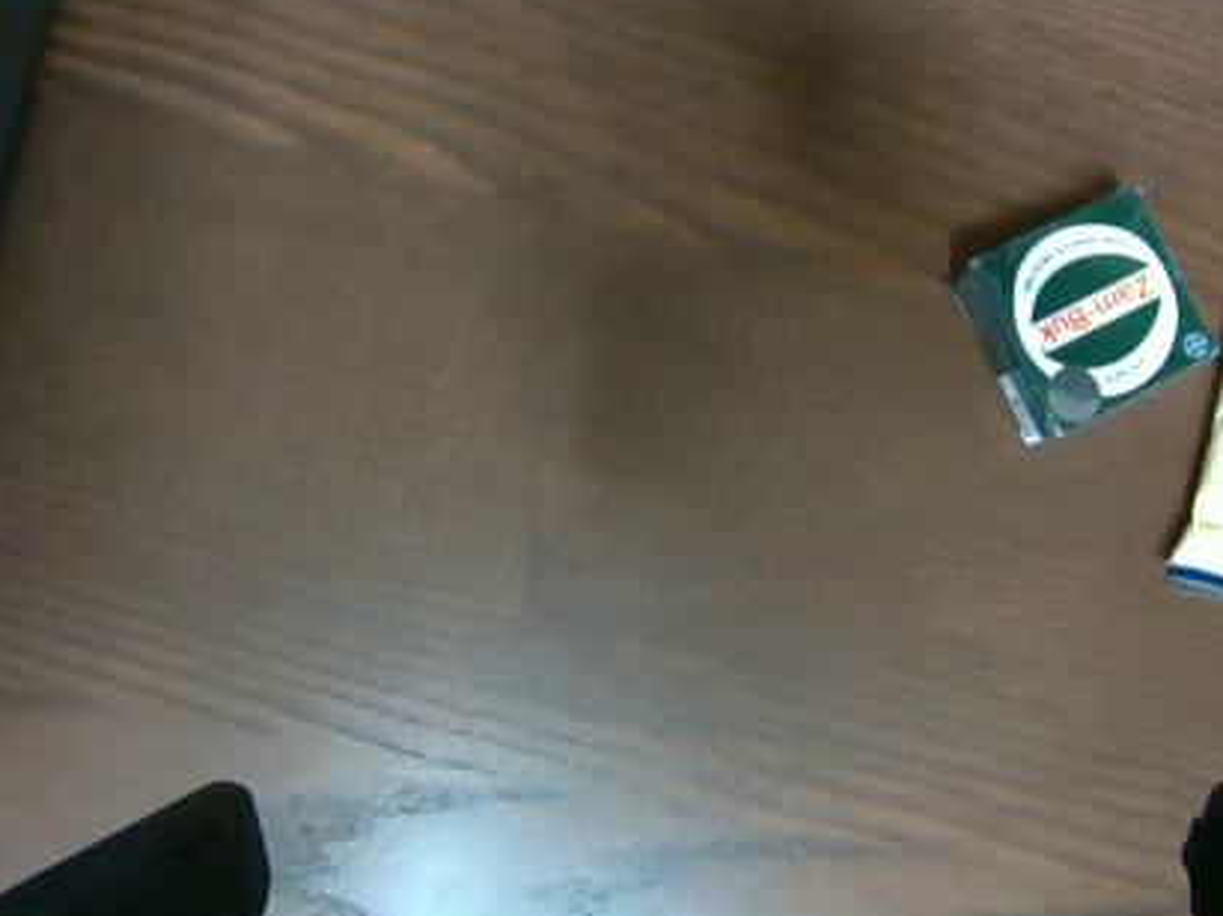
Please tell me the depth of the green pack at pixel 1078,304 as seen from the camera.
approx. 30.4 cm

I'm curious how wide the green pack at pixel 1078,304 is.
approx. 6.5 cm

